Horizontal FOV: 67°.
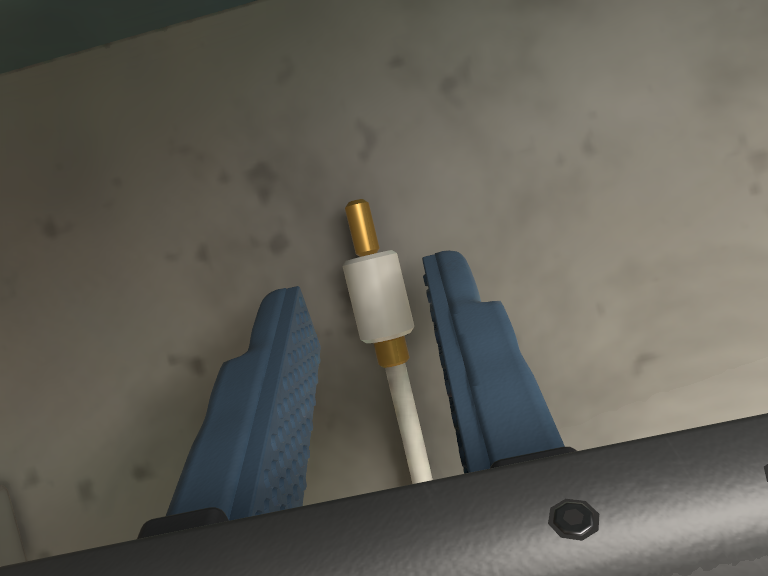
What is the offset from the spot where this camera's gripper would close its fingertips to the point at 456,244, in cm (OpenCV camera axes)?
(2.5, -1.7, 2.0)

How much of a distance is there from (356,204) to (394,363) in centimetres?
4.6

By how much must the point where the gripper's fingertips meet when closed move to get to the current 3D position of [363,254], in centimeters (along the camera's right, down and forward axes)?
(-0.2, -1.3, 1.2)

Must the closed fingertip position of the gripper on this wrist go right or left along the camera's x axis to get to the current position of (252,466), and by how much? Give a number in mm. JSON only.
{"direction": "left", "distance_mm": 17}

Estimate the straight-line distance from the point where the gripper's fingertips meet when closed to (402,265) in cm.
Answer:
2.6

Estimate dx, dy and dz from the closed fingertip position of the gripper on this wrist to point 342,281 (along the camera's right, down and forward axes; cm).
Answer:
(-0.9, -0.6, 2.3)

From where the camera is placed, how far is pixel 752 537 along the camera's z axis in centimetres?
5.1

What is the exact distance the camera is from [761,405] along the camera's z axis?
0.557ft

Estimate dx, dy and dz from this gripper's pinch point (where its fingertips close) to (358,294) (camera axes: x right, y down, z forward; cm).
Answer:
(-0.3, -0.2, 0.9)

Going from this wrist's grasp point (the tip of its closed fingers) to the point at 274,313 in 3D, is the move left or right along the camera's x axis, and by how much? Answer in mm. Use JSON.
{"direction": "left", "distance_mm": 22}

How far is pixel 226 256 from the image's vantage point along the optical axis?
6.99 inches

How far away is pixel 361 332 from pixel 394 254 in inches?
0.94

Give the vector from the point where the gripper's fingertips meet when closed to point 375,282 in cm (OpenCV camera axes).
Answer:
(0.1, -0.5, 0.7)

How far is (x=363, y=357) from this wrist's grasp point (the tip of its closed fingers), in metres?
0.030

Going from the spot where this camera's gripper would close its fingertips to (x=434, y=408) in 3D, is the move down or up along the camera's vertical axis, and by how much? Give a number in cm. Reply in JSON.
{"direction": "down", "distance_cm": 3.2}

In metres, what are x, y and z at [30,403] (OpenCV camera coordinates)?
(-0.112, 0.037, 0.184)

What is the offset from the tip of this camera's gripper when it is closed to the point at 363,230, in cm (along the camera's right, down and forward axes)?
(-0.2, -2.0, 1.0)

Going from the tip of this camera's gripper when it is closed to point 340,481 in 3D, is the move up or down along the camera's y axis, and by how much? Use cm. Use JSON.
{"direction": "down", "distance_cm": 5.6}

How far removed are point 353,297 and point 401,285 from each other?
1.4cm

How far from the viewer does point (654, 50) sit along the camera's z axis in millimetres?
166
